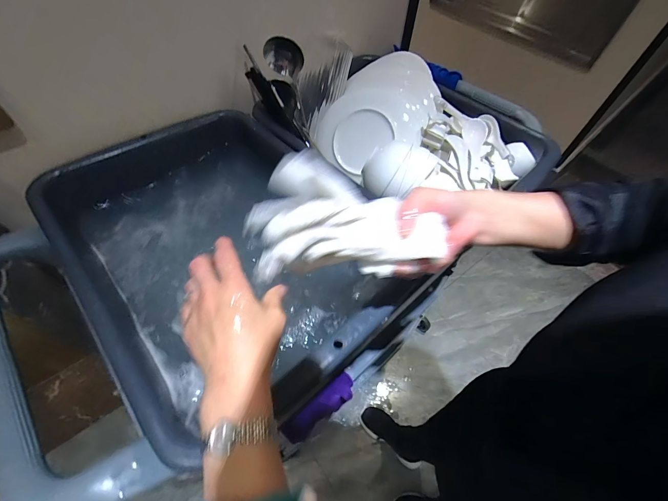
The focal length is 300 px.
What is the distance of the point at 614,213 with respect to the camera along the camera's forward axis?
0.957 feet

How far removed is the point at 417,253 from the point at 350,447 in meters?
1.114

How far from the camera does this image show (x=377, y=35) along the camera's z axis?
799 millimetres

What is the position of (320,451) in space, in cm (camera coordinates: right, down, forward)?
(-5.1, 73.8, 109.3)

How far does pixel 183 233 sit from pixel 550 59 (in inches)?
67.47

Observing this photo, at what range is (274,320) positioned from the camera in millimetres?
264

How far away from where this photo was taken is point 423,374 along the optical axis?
4.174ft

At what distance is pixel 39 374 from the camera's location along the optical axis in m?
1.156

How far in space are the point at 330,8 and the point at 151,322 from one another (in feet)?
2.666

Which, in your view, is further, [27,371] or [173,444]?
[27,371]

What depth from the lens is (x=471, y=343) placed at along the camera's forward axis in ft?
4.400

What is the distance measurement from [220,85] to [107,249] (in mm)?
389

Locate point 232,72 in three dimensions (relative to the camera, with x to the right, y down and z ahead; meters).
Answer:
(-0.204, -0.357, 0.597)

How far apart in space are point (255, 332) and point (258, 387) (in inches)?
1.67

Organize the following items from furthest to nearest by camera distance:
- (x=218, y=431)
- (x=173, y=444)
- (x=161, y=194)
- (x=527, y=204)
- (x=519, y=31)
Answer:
(x=519, y=31) > (x=161, y=194) > (x=527, y=204) > (x=173, y=444) > (x=218, y=431)

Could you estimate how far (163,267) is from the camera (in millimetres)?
449

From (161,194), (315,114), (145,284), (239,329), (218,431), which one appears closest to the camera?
(218,431)

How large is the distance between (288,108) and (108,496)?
1.992ft

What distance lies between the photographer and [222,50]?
55.8 cm

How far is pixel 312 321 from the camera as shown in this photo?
0.393 m

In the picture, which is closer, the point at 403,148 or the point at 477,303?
the point at 403,148

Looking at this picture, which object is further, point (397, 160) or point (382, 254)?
point (397, 160)

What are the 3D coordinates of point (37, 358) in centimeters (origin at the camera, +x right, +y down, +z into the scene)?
(-116.3, 42.4, 116.6)
